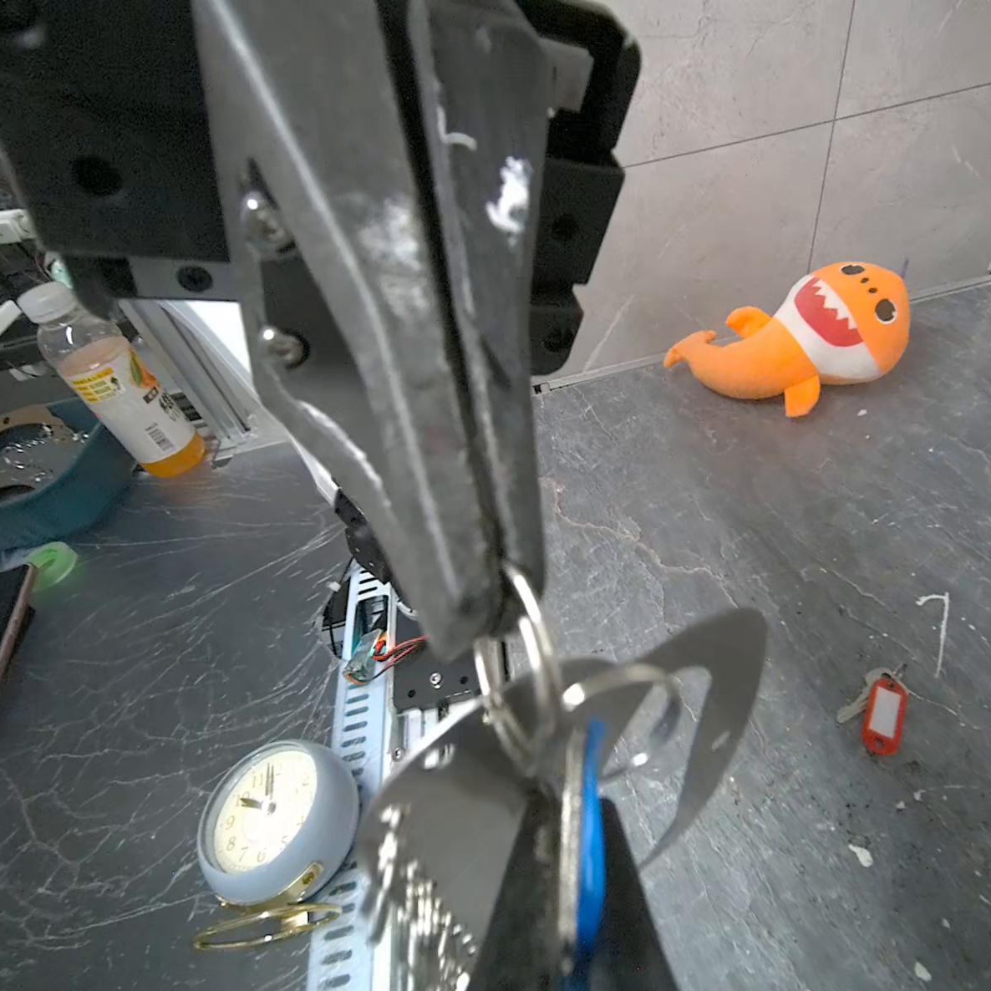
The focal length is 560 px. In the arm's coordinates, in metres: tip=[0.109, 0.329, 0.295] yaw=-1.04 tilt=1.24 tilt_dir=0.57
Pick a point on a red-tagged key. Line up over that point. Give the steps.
Red-tagged key: pixel (887, 701)
Going straight down, the gripper lands: below the image
Offset right in the image ≈ 0.182 m
Offset up in the image ≈ 0.140 m
Image right, in the arm's axes = (cos(yaw), sin(yaw)) = (cos(-1.04), sin(-1.04)) = (0.506, -0.862)
Image up, in the arm's axes = (-sin(yaw), cos(yaw)) = (0.862, 0.506)
Move = offset right × image right + offset up × image up = 0.182 × (0.506, -0.862) + 0.140 × (0.862, 0.506) = (0.213, -0.086) m
Target = tip + move = (0.109, 0.329) + (0.213, -0.086) = (0.322, 0.243) m
Length of the move = √(0.213² + (-0.086)²) = 0.230 m
Lined up before moving (within 0.02 m)? 0.230 ≥ 0.02, so no
